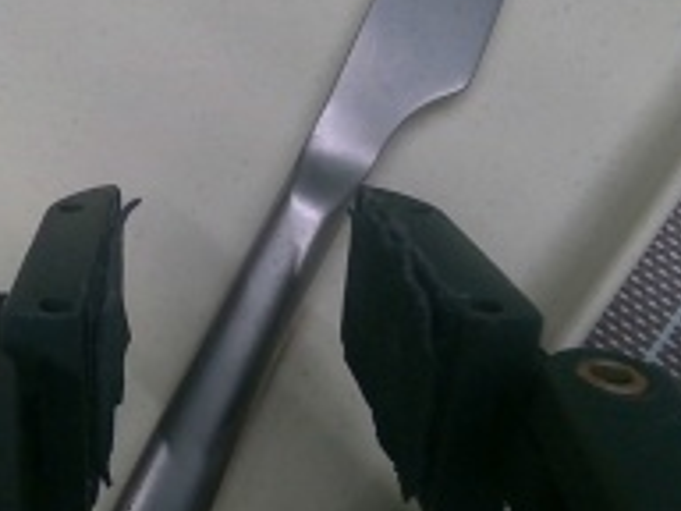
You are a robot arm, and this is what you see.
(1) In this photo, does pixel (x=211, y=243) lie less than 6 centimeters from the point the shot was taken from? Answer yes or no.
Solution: No
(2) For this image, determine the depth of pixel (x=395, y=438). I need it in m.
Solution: That's 0.085 meters.
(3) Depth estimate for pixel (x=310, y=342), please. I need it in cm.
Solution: Its depth is about 12.1 centimeters.
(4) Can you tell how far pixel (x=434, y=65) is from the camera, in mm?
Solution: About 136 millimeters.
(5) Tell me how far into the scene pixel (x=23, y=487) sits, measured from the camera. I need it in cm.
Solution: About 5.8 centimeters from the camera.
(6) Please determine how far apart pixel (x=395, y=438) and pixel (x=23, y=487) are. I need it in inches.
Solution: About 1.6 inches, straight-line.
